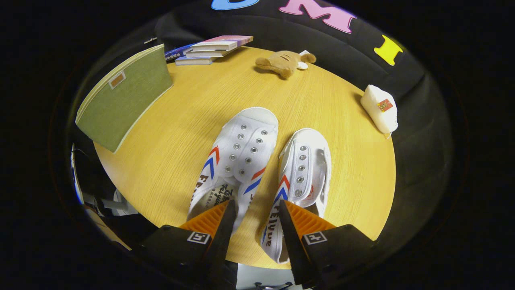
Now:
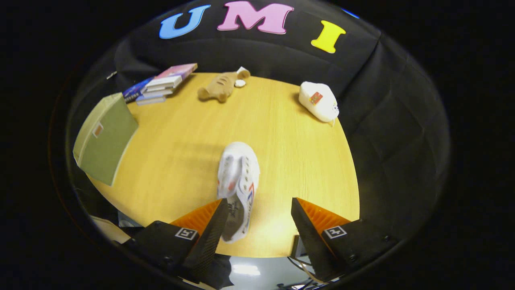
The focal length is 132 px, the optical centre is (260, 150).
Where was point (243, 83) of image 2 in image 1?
[305, 66]
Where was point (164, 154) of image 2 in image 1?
[198, 122]
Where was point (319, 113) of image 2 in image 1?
[381, 121]
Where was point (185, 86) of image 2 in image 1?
[236, 55]
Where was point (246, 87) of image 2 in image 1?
[308, 71]
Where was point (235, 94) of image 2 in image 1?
[296, 75]
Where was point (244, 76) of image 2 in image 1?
[308, 60]
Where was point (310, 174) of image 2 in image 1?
[365, 185]
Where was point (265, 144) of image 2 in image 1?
[332, 139]
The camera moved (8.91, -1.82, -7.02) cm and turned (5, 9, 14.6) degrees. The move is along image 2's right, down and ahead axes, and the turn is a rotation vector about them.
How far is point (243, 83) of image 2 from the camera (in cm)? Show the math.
Match in image 1: (305, 66)
Lens distortion: too large to triangulate
Estimated depth ~ 48.5 cm
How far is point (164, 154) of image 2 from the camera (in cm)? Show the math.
Match in image 1: (198, 122)
Lens distortion: too large to triangulate
Estimated depth ~ 28.0 cm
